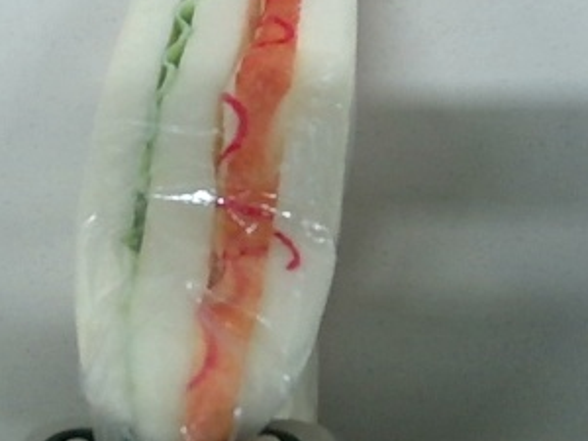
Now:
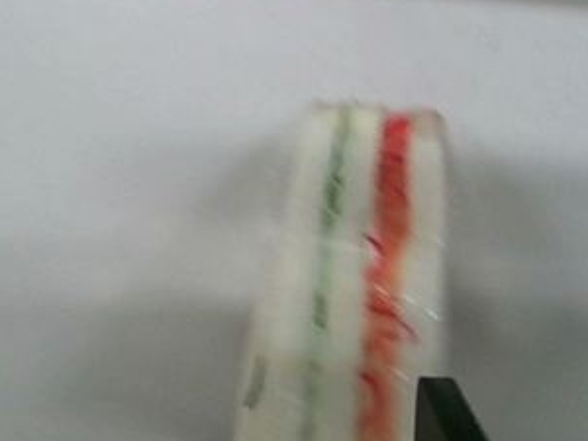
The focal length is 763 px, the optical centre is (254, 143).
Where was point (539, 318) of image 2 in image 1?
[512, 215]
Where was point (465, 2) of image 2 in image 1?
out of view
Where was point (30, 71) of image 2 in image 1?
out of view
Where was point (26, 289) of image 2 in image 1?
out of view
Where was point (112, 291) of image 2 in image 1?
out of view
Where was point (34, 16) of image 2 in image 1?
out of view
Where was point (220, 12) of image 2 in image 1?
out of view
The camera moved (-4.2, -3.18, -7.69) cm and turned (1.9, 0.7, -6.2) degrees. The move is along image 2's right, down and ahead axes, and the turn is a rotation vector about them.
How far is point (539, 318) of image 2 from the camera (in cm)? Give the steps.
Same point in image 1: (512, 215)
Lens distortion: small
With the camera's turn undone = (512, 215) rotated by (-1.9, -0.7, 6.2) degrees = (492, 267)
Disparity in y = 267 - 318 = -51 px
Pixels from centre = 267 - 143 = 124 px
Depth = (focal length * move down - pixels from centre * move ahead) / disparity = (763 * (-3.18) - 124 * (-7.69)) / (-51) = (-2426.34 - (-953.56)) / (-51) = -1472.78 / (-51) = 28.9 cm
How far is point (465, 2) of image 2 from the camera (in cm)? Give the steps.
Same point in image 1: out of view, so can't triangulate
Depth: about 26.9 cm
